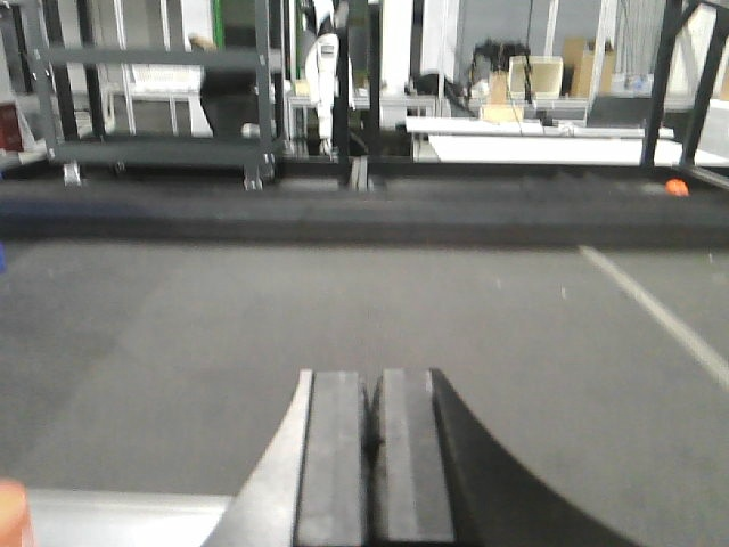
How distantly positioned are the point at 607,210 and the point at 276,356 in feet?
2.280

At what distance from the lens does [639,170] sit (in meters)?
1.857

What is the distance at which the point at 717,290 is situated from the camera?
873mm

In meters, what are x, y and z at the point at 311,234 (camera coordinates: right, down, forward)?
(-0.100, -0.038, 1.057)

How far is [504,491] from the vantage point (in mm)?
77

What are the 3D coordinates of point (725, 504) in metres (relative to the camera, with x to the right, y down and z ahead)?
(0.298, 0.207, 0.465)

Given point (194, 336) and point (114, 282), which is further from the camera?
point (114, 282)

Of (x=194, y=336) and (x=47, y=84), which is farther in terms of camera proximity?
(x=47, y=84)

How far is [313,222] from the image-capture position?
105.2 centimetres

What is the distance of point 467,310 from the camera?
795mm

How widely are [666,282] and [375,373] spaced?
21.32 inches

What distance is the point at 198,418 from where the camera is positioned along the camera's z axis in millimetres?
562

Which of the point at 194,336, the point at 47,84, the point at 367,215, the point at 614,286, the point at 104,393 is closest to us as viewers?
the point at 104,393

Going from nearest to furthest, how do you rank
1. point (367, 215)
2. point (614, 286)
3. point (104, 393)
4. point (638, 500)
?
point (638, 500)
point (104, 393)
point (614, 286)
point (367, 215)

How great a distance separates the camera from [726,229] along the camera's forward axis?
3.426 ft

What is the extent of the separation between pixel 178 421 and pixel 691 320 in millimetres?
671

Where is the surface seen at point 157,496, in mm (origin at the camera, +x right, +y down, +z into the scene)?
(-170, 200, 465)

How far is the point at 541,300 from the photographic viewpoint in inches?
32.78

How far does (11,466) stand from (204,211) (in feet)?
2.029

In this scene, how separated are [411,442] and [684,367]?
686 mm

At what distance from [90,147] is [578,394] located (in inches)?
64.14

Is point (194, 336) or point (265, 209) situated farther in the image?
point (265, 209)

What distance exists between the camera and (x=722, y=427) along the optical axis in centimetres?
55.8
